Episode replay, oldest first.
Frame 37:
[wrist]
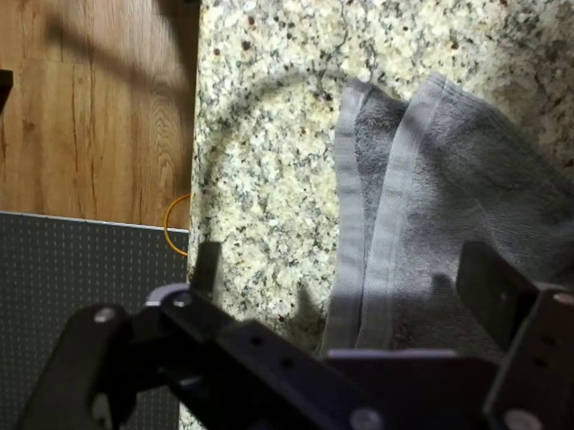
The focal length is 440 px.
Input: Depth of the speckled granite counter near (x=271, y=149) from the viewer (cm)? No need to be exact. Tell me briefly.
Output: I'd estimate 34 centimeters.
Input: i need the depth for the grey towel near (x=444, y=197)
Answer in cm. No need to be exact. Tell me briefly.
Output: Roughly 32 centimeters.
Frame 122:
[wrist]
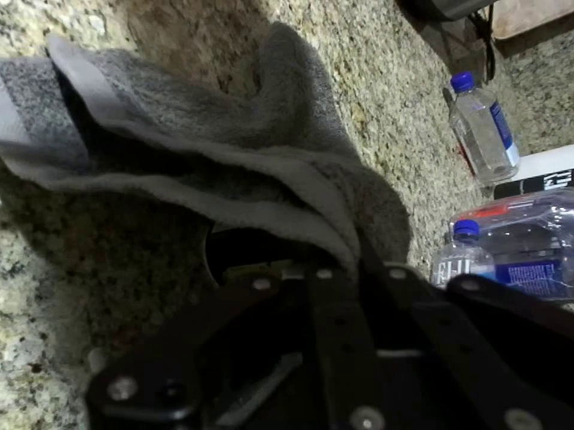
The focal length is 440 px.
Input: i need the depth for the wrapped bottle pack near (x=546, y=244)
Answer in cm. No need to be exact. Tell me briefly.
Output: Its depth is about 54 centimeters.
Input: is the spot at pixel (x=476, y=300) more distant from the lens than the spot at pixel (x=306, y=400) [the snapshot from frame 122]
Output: Yes
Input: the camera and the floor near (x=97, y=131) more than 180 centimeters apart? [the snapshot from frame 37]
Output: No
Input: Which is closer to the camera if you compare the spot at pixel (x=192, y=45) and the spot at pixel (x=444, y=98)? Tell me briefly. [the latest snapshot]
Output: Looks like the spot at pixel (x=192, y=45).
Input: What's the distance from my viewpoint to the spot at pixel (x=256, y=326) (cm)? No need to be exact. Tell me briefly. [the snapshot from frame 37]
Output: Somewhere near 10 centimeters.
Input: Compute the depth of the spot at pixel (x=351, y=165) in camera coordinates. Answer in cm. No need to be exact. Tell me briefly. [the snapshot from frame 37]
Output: About 33 centimeters from the camera.
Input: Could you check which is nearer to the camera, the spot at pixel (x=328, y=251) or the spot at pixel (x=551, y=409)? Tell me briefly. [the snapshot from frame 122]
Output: The spot at pixel (x=551, y=409), by the look of it.
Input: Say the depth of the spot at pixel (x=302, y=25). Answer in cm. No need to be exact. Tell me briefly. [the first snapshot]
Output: That's 31 centimeters.
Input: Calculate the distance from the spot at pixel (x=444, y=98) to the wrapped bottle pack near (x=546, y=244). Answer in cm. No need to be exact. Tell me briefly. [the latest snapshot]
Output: I'd say 28 centimeters.
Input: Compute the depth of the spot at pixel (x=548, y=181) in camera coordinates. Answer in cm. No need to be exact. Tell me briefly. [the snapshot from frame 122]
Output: Depth: 74 centimeters.
